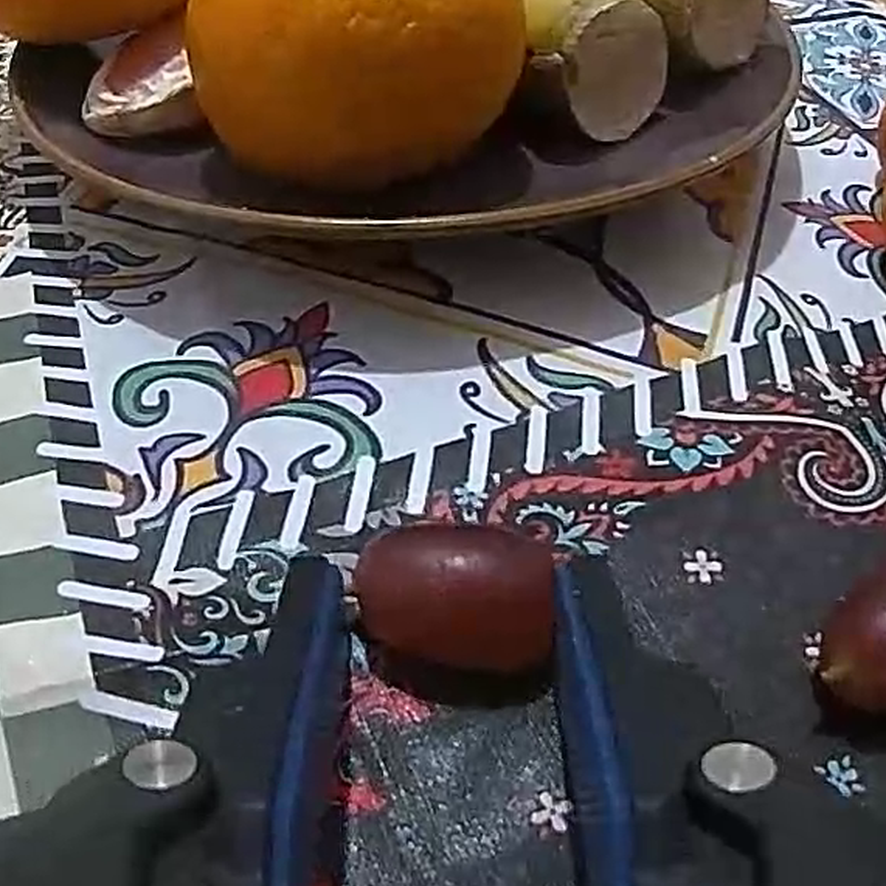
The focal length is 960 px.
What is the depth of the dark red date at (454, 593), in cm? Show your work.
Physical size ~ 1.9 cm
Edge pixels: (447, 668), (461, 522)
Apparent size = sqrt((461 - 447)**2 + (668 - 522)**2) = 147 px
Depth = focal length * physical size / apparent size = 960 * 1.9 / 147 = 12.4 cm
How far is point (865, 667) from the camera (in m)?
0.112
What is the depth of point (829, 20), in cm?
30.3
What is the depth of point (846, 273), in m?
0.197
